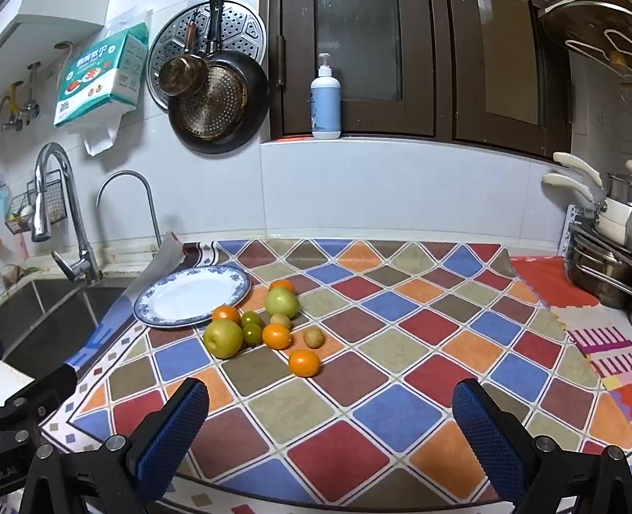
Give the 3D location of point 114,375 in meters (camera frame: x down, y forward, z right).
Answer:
(0.149, 0.308, -0.275)

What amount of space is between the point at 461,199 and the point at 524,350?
35.4 centimetres

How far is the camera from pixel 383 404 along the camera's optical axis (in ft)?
0.892

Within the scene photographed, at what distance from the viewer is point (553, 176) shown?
48.6cm

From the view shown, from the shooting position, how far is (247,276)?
0.534 m

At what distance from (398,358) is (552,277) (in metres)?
0.464

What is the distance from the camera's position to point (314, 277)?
1.790 feet

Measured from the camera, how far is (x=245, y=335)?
0.366 meters

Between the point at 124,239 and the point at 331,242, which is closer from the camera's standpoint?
the point at 331,242

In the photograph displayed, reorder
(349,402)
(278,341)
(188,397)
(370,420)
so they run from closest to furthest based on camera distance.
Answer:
(188,397)
(370,420)
(349,402)
(278,341)

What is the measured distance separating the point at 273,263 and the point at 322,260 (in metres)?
0.103

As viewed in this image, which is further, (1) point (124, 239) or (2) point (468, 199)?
(1) point (124, 239)

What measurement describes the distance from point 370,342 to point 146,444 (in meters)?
0.334

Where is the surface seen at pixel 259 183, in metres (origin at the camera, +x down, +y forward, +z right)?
(-0.157, 0.607, -0.119)

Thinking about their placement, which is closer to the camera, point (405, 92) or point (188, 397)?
point (188, 397)

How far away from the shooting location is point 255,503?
0.565ft

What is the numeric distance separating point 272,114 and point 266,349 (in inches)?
19.77

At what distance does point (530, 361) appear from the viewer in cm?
29.7

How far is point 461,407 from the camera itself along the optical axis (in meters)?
0.089

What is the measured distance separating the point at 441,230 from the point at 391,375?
396 millimetres

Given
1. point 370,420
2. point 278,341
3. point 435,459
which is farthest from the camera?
point 278,341

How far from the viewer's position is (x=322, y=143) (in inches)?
22.15

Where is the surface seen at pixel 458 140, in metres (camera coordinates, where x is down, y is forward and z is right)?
(-0.274, 0.584, 0.316)
